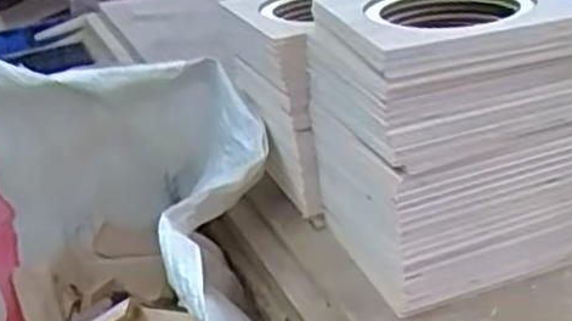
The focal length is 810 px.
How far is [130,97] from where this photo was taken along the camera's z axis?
2.037ft

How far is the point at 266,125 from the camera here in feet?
1.913

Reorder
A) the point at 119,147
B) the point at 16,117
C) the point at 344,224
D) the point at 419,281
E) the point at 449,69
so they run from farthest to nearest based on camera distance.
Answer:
the point at 119,147 > the point at 16,117 > the point at 344,224 > the point at 419,281 > the point at 449,69

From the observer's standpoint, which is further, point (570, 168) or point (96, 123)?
point (96, 123)

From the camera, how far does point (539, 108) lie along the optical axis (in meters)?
0.409

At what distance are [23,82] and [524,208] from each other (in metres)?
0.351

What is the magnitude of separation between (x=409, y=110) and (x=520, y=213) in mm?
99

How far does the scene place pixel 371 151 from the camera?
43.3 cm

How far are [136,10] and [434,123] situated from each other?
1.029 meters

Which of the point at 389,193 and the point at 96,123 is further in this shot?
the point at 96,123

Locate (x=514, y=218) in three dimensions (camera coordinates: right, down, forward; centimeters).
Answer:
(12.6, 3.2, 43.3)

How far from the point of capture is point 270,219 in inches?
22.89

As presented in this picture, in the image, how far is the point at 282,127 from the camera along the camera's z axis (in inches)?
21.80

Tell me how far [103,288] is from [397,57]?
1.476ft

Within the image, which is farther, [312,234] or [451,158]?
[312,234]

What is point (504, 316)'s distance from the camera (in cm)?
42.5

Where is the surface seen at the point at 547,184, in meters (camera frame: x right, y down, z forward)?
(0.144, 0.013, 0.431)

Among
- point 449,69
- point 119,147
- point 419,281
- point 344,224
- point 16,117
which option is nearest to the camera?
point 449,69

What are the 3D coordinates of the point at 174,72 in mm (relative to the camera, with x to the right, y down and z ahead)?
(-83, -66, 634)

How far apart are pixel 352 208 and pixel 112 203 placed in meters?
0.331

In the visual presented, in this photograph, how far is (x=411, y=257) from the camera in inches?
16.55

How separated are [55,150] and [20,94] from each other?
78 mm

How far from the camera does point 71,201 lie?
2.395ft
